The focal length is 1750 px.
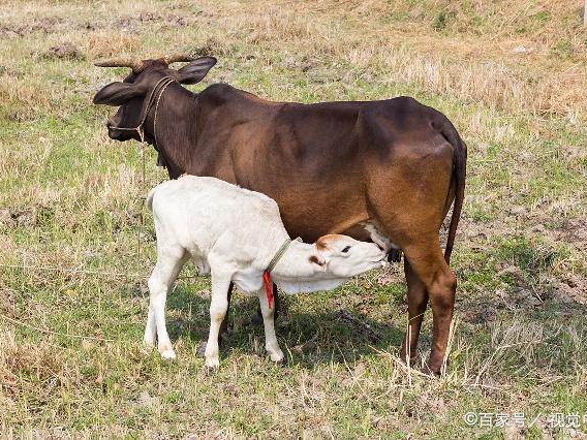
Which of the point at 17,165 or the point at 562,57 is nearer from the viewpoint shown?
the point at 17,165

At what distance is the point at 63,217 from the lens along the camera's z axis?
15.8m

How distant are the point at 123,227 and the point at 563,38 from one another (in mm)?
16617

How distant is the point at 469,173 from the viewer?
18.5 m

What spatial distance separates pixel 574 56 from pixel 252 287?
63.0ft

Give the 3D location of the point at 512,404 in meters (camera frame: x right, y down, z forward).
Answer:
(1.26, 1.06, 10.08)

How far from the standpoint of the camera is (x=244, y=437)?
30.2 ft

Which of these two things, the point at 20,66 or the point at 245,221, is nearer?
the point at 245,221

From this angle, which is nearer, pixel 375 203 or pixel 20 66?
pixel 375 203

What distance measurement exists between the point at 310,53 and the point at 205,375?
59.5ft

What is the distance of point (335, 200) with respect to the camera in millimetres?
10797

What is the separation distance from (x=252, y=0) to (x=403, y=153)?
33.1 meters

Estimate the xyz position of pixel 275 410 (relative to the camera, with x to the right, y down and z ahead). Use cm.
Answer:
(-10, 106, 976)

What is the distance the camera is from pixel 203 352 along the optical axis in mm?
11359

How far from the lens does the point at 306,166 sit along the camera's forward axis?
1091cm

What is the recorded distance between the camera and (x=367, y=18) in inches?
1516

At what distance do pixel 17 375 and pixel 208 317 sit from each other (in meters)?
2.67

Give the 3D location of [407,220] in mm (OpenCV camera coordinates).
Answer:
(673, 3, 10320)

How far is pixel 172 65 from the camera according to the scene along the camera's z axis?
2692 centimetres

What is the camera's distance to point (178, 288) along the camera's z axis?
538 inches

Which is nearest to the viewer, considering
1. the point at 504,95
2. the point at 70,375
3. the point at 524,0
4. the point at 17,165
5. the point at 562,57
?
the point at 70,375

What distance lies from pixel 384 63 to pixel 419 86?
2.35m

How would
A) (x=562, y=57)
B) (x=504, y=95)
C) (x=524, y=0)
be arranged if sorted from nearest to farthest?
(x=504, y=95)
(x=562, y=57)
(x=524, y=0)
